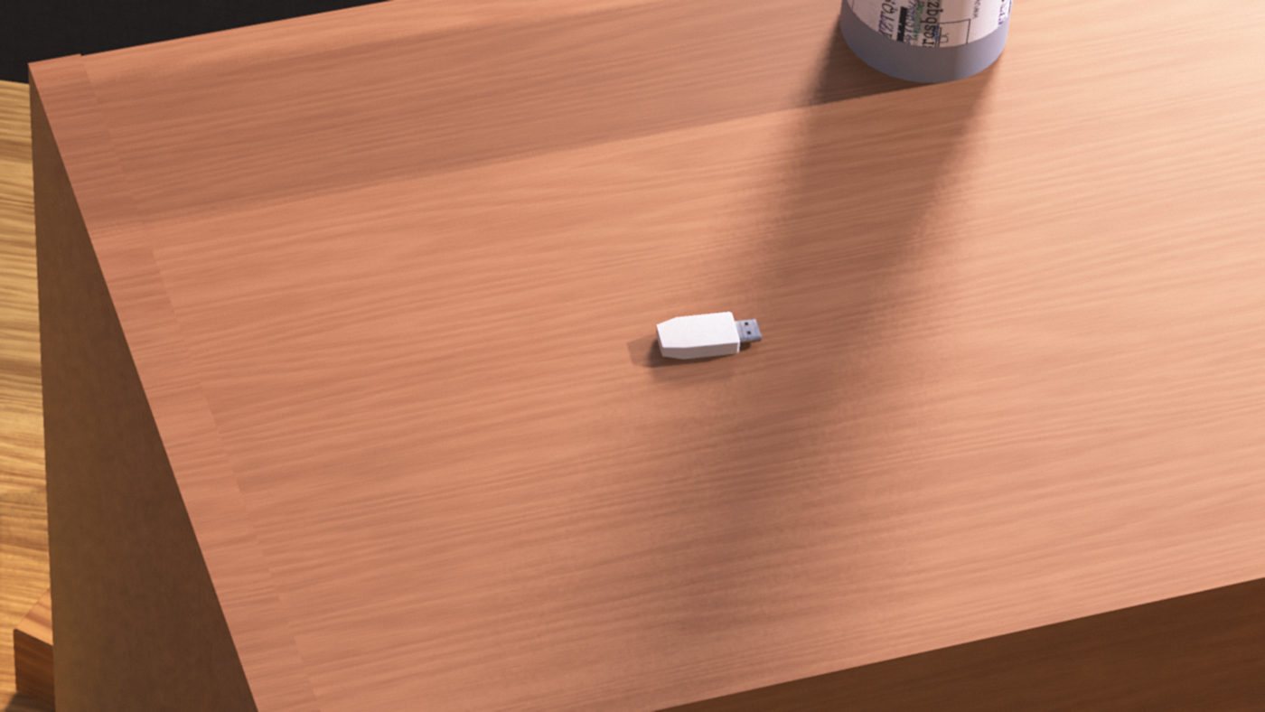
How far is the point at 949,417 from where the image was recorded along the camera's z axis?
1450mm

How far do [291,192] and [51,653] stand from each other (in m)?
0.462

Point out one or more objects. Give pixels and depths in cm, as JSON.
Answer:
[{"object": "plug", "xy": [705, 335], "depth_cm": 146.0}]

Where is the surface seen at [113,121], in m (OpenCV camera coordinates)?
(-0.155, -0.070, 1.515)

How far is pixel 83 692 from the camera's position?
5.496ft

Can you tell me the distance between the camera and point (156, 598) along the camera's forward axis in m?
1.490

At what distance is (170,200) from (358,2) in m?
0.791

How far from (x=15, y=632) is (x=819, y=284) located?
0.535 meters

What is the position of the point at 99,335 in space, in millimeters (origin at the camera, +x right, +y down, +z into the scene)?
(-157, -6, 1497)

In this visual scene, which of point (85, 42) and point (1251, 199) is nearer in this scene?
point (1251, 199)

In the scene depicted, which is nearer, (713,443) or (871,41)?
(713,443)

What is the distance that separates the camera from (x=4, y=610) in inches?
77.61

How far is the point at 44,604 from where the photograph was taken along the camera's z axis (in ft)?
6.317

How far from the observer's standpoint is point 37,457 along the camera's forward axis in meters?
2.027

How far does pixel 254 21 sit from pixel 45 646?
0.464m

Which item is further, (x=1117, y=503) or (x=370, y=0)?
(x=370, y=0)

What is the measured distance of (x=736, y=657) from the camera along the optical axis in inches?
54.47

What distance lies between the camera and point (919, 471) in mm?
1435
